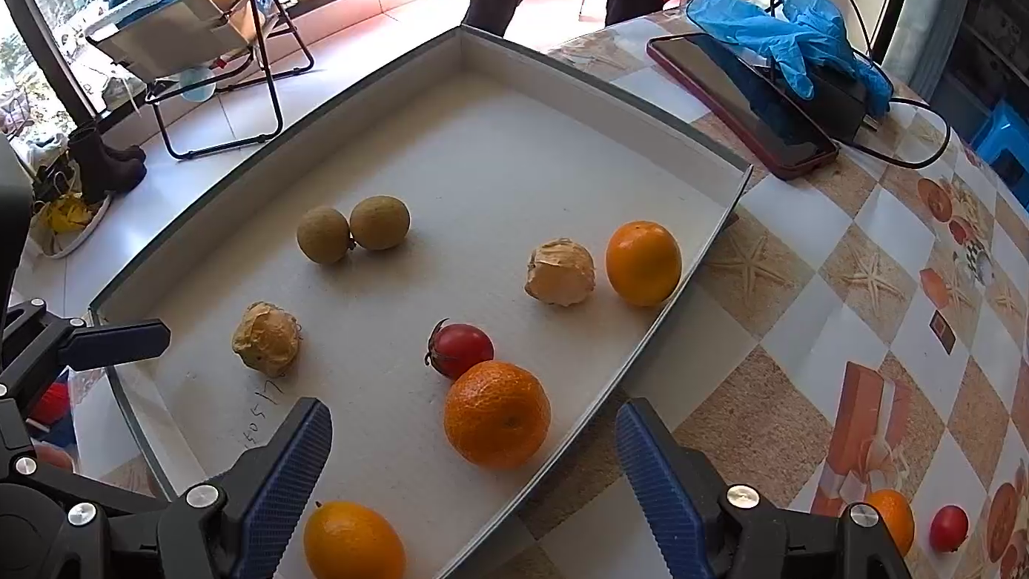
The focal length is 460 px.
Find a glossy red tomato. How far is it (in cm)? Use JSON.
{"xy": [461, 349], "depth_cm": 17.0}
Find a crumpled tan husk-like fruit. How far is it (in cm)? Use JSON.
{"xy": [266, 338], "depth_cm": 17.4}
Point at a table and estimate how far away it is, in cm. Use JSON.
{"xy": [802, 279], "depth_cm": 19.8}
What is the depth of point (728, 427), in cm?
16.5
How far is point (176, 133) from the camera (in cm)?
133.3
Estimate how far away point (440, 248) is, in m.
0.220
